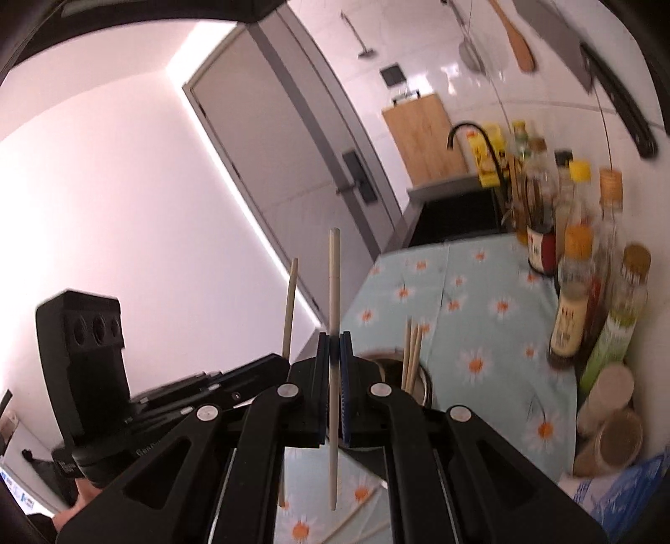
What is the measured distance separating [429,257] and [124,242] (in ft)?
4.58

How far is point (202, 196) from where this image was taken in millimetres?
1384

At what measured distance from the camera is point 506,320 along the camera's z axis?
0.36 meters

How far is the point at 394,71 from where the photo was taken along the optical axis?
75.4 cm

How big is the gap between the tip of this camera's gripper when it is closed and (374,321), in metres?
0.42

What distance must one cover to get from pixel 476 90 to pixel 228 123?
1.32 metres

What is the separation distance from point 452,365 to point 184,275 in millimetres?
1389

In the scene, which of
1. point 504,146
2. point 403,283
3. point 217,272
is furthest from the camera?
point 217,272

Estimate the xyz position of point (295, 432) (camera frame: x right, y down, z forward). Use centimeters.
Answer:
(-1.1, 4.5, 6.4)

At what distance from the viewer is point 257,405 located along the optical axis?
7.0 cm

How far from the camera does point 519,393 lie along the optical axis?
0.823 feet

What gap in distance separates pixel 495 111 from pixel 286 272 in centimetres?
160.9

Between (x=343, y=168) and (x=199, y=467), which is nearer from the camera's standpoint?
(x=199, y=467)

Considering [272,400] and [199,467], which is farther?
[272,400]

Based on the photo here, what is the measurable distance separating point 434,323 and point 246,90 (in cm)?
143.0

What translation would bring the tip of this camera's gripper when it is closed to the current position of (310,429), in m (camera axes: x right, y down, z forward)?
(-0.007, 0.007, -0.064)

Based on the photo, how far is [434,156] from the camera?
91.1 cm

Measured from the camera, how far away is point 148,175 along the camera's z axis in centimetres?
109.8

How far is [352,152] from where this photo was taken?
1.09m

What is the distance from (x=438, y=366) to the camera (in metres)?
0.36

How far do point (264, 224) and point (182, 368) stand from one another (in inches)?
40.96

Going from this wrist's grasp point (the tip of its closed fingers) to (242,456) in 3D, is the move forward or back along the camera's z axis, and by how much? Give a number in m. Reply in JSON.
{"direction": "back", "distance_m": 0.080}

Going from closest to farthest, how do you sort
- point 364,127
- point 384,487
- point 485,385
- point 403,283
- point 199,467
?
point 199,467, point 384,487, point 485,385, point 403,283, point 364,127

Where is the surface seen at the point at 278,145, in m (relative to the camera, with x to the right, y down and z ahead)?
(-0.289, -0.711, 1.238)

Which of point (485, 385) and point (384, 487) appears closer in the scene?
point (384, 487)

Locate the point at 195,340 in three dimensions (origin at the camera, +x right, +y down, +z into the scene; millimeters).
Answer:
(-783, 364, 1301)

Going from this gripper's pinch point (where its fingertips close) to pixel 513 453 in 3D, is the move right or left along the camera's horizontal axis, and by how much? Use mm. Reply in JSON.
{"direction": "right", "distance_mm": 47}
